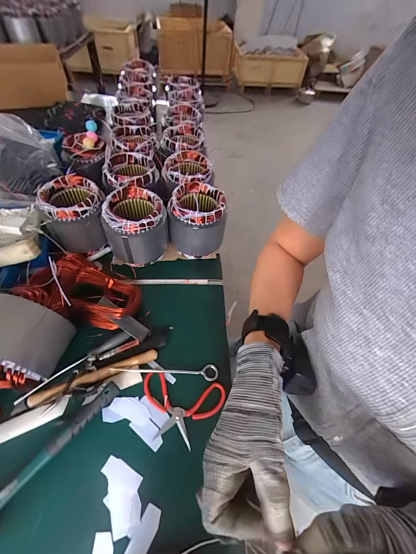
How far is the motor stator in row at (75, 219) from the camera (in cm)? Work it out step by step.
Edges: (71, 174), (71, 253)
Actual span across the view ≈ 20.7 cm
Span in pixels = 253 - 174 = 79 px
Focal length ≈ 250 px
Depth = focal length * actual span / span in pixels = 250 * 20.7 / 79 = 65.5 cm
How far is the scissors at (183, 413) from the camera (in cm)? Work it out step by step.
Edges: (144, 394), (225, 394)
Actual span across the view ≈ 16.2 cm
Span in pixels = 225 - 144 = 81 px
Depth = focal length * actual span / span in pixels = 250 * 16.2 / 81 = 50.0 cm
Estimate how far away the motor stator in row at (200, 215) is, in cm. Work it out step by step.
Edges: (195, 181), (195, 258)
Actual span across the view ≈ 21.7 cm
Span in pixels = 258 - 181 = 77 px
Depth = focal length * actual span / span in pixels = 250 * 21.7 / 77 = 70.5 cm
